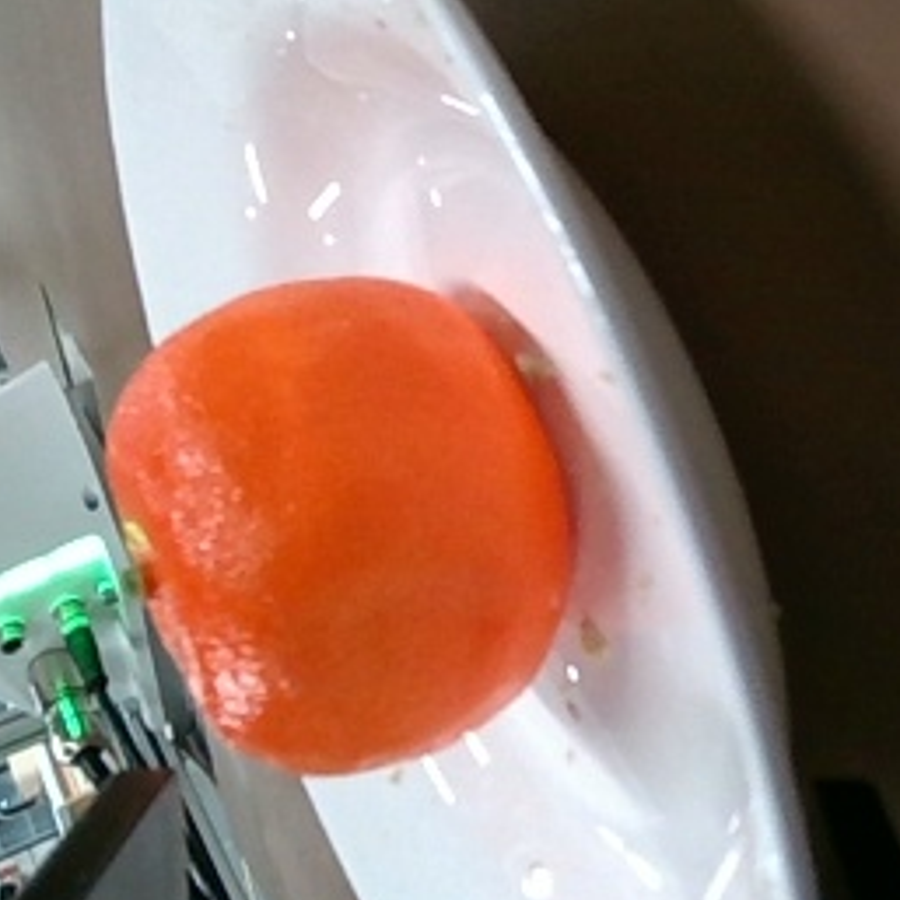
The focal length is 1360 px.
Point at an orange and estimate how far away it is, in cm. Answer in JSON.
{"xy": [337, 481], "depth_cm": 17.1}
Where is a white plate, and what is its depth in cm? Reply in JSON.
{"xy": [586, 891], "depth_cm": 21.7}
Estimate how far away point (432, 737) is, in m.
0.190
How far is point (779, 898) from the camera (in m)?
0.109
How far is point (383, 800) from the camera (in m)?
0.265
